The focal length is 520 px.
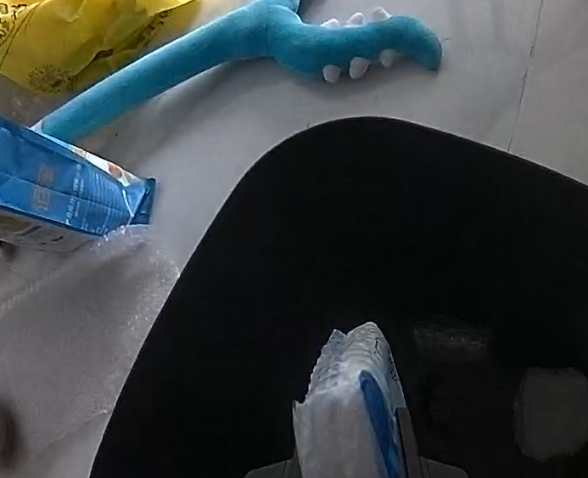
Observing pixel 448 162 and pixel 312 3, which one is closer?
pixel 448 162

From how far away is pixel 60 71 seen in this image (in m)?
0.628

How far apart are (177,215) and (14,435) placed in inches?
13.95

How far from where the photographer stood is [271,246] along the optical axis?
208 mm

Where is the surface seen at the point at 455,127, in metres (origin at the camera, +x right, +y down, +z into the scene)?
(0.153, -0.109, 0.480)

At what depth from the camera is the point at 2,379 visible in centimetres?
59.1

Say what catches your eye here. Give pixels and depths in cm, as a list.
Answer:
- white wad (557,404): 33.5 cm

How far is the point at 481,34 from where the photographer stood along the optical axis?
503 mm

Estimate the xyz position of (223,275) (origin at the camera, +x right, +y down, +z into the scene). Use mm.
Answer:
(-27, 14, 200)

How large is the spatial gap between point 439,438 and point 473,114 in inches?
11.94

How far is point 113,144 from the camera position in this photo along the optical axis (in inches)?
24.84

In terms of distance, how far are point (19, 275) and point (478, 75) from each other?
0.605m

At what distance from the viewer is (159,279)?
54.1 centimetres

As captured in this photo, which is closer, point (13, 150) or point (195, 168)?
point (13, 150)

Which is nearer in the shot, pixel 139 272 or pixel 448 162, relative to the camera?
pixel 448 162

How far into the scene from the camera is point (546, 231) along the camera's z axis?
165mm

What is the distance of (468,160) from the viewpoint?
17.1 cm

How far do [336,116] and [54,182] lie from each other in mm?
285
